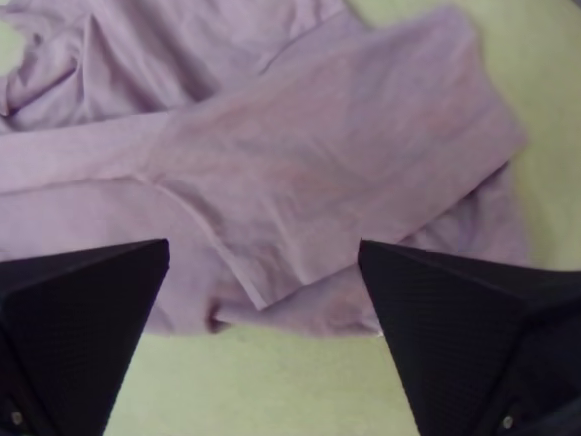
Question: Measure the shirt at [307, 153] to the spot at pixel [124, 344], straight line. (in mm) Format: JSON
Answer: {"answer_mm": 115}

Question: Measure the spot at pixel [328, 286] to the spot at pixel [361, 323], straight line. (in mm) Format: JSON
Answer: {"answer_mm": 26}

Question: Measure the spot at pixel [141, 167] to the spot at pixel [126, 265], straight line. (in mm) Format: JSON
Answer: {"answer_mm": 87}

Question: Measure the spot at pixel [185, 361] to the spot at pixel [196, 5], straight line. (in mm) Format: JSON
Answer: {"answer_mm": 207}

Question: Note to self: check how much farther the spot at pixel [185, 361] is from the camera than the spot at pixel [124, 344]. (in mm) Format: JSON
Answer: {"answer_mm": 99}

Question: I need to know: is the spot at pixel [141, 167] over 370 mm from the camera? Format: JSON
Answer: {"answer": false}

